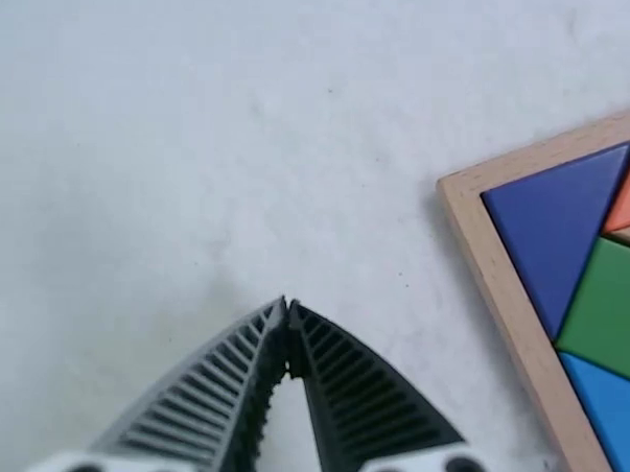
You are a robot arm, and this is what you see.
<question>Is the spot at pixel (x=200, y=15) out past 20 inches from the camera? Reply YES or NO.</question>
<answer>NO.</answer>
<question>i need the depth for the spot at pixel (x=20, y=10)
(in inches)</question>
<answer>7.2</answer>
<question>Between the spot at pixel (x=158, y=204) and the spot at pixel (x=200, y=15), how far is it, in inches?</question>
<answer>2.8</answer>
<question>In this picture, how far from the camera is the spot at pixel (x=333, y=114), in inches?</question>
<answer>6.3</answer>
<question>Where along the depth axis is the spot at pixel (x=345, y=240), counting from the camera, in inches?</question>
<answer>6.1</answer>
